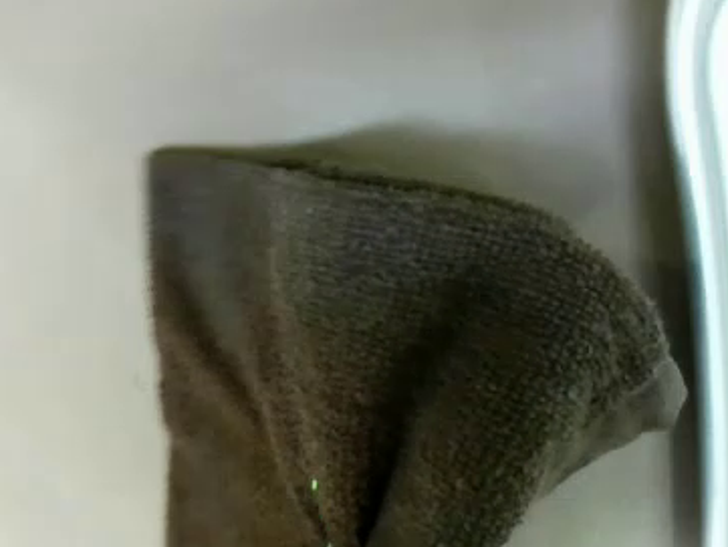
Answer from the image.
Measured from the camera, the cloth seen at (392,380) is 120 millimeters away.
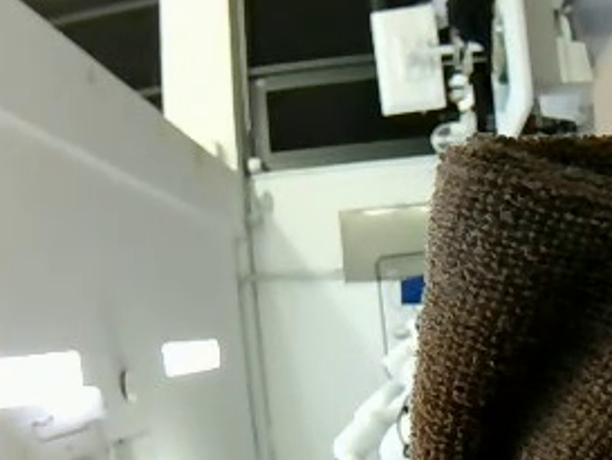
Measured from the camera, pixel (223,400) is 5149 millimeters away.
